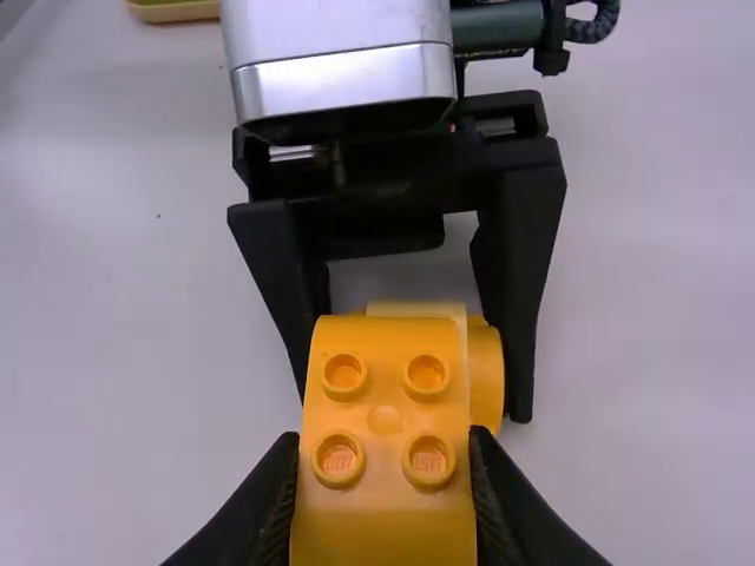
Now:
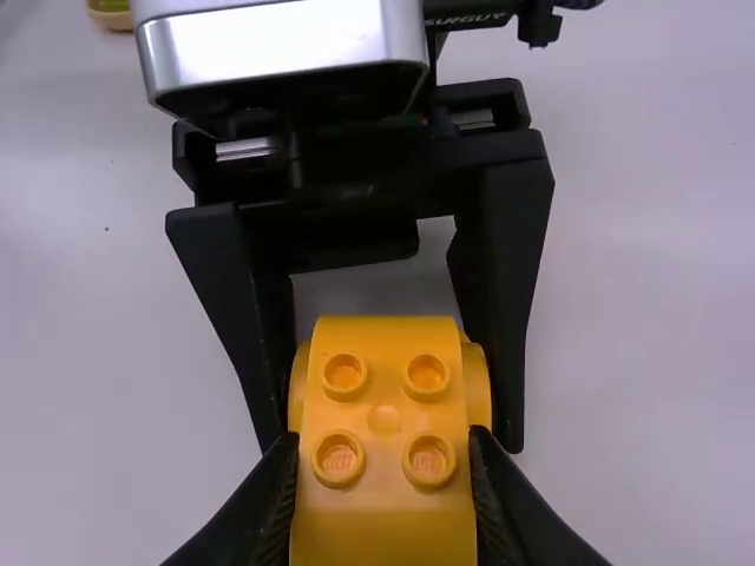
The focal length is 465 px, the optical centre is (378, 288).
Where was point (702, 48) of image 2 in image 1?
[714, 52]
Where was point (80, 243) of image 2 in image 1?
[133, 227]
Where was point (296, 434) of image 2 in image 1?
on the gripper
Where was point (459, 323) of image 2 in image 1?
[475, 309]
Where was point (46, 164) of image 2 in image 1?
[96, 153]
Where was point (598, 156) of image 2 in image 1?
[610, 156]
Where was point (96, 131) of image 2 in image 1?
[139, 122]
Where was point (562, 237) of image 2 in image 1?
[574, 232]
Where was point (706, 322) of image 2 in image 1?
[702, 312]
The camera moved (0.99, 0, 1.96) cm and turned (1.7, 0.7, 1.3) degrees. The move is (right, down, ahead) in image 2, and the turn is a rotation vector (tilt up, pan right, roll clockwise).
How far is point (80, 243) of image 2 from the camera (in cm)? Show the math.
In image 1: (133, 227)
Lens distortion: small
Corrected for the turn = (133, 227) rotated by (-1.7, -0.7, -1.3) degrees = (125, 246)
Shift in x = 125 − 80 = 45 px
Pixels from centre = 125 − 378 = -253 px
Depth = (focal length × move right − pixels from centre × move ahead) ÷ shift = (465 × 0.99 − (-253) × 1.96) ÷ 45 = (460.35 − (-495.88)) ÷ 45 = 956.23 ÷ 45 = 21.2 cm
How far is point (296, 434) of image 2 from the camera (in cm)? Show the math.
In image 1: it moves with the camera, so can't triangulate
Estimated depth ≈ 9.1 cm
